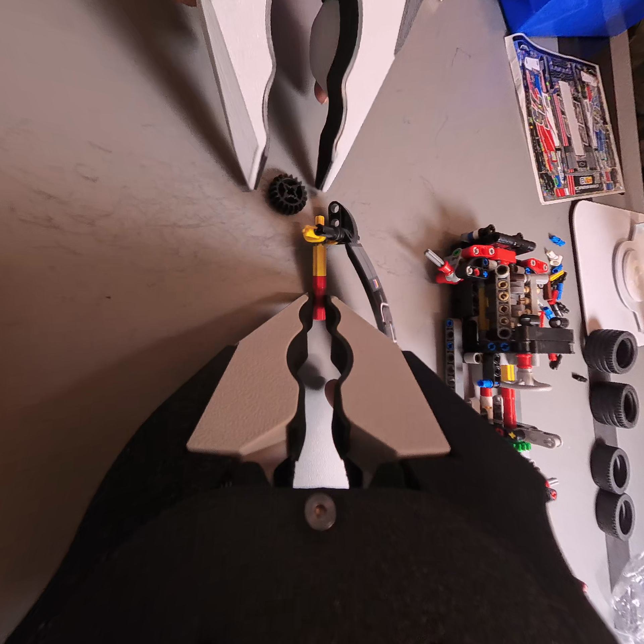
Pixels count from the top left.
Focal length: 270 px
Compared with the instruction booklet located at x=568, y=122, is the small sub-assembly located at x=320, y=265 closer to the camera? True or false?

true

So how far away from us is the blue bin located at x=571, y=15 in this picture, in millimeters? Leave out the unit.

263

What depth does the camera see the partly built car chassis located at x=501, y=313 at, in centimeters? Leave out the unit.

17.4

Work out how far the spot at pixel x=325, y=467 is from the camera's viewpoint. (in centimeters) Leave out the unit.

15.2

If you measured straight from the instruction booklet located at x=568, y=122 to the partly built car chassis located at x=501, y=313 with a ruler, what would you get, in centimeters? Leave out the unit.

29.3

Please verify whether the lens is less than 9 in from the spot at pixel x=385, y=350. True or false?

true

